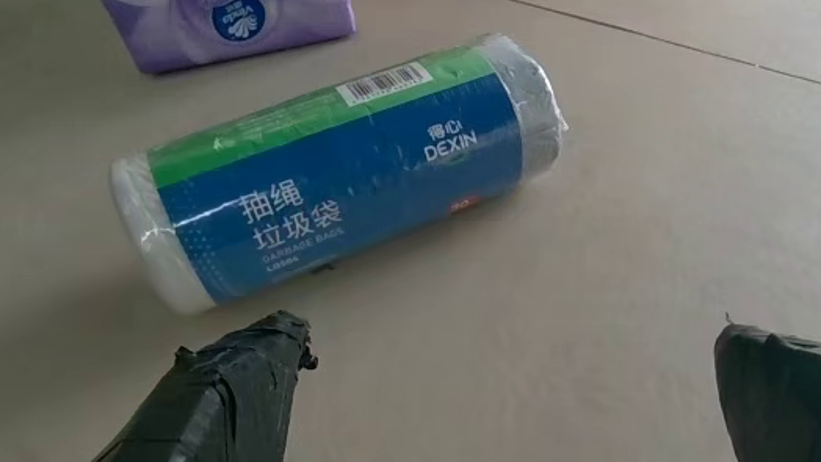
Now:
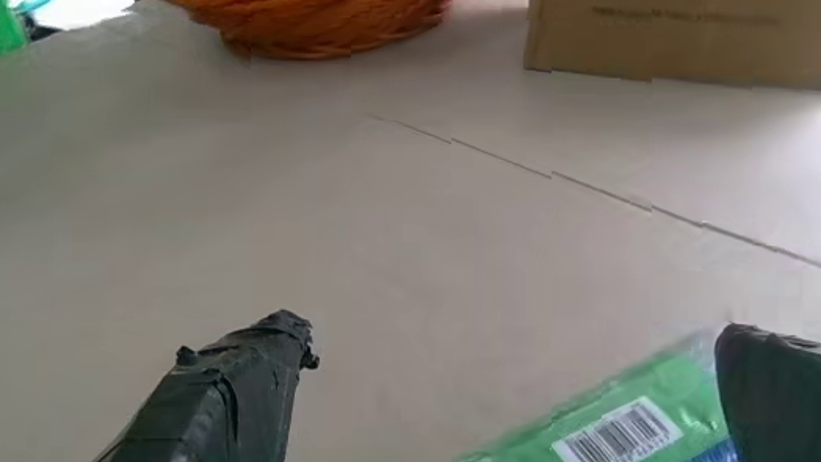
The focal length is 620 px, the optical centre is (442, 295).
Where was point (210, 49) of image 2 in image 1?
out of view
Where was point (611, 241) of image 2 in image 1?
[476, 23]
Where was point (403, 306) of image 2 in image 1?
[292, 68]
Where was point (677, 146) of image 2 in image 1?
out of view
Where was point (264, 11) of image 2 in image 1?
out of view
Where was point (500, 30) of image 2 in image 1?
out of view
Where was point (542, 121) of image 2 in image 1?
out of view
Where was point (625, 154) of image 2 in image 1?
out of view
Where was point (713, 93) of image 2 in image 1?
out of view
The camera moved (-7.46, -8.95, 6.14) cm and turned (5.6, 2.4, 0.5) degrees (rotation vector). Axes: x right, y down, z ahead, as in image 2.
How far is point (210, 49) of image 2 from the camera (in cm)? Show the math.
Same point in image 1: out of view, so can't triangulate
Estimated depth ≈ 46.8 cm
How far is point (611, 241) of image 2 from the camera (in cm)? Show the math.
Same point in image 1: (476, 23)
Lens distortion: small
With the camera's turn undone = (476, 23) rotated by (-5.6, -2.4, -0.5) degrees = (447, 93)
Disparity in x = 447 − 611 = -164 px
Pixels from centre = 447 − 442 = 5 px
Depth = (focal length × move right − pixels from centre × move ahead) ÷ disparity = (620 × (-7.46) − 5 × 6.14) ÷ (-164) = (-4625.2 − 30.7) ÷ (-164) = -4655.9 ÷ (-164) = 28.4 cm
